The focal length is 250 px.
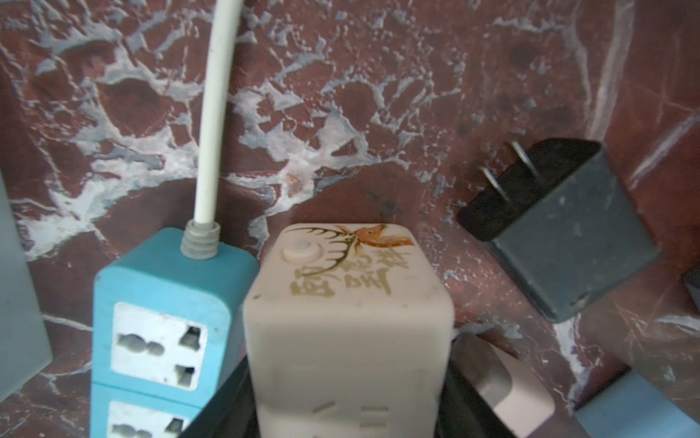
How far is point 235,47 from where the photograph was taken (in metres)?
0.091

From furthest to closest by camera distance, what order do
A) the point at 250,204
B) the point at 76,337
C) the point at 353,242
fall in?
the point at 76,337 → the point at 250,204 → the point at 353,242

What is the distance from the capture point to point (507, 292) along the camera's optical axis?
0.127 metres

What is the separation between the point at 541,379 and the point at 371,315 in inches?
6.21

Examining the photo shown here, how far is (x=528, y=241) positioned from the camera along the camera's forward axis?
8.8cm

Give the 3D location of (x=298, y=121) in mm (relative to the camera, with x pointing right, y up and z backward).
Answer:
(-18, 36, -100)

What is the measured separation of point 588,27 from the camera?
92mm

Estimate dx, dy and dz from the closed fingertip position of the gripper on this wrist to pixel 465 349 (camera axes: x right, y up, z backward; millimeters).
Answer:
(63, -14, -32)

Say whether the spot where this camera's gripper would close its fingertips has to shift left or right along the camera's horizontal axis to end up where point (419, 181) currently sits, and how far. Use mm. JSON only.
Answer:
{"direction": "right", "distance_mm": 33}

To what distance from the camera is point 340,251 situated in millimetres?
83

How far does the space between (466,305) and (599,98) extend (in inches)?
3.97

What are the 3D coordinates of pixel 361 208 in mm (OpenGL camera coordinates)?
(8, 3, -112)

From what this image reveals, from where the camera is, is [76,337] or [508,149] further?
[76,337]

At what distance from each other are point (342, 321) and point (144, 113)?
0.108 m

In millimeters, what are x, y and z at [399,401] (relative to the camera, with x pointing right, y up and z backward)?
(15, -48, -68)

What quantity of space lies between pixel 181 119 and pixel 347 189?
0.237 ft

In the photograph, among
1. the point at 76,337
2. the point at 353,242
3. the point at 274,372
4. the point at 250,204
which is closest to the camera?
the point at 274,372

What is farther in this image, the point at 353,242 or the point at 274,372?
the point at 353,242

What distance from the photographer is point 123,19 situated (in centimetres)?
8.8

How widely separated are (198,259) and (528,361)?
182 millimetres

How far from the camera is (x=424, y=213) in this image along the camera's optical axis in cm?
11.3

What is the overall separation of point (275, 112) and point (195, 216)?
50 mm

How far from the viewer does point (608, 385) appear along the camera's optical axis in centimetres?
15.0

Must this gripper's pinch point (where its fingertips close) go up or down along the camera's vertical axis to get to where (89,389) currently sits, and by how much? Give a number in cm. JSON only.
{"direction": "down", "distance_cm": 4.4}

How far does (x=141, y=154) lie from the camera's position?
10.3 cm

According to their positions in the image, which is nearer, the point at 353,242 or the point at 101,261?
the point at 353,242

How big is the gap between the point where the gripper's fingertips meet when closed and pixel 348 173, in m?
0.069
